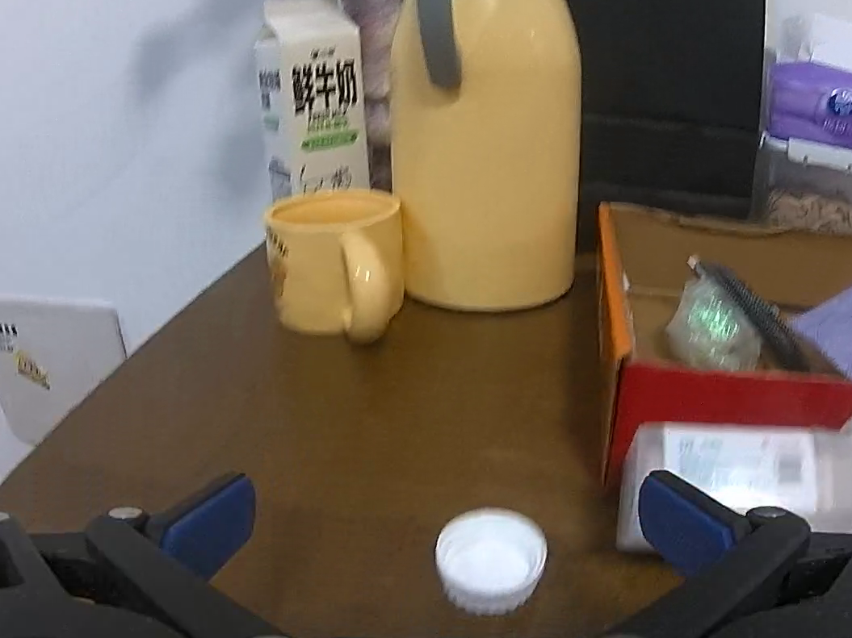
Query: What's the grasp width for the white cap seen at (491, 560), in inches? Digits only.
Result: 1.6
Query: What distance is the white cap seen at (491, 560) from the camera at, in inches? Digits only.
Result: 8.1
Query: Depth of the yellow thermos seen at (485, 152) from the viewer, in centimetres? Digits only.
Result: 37.7
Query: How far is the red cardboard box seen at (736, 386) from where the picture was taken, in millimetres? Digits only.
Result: 214
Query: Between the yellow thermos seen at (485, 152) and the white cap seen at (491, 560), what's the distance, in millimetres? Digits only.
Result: 261
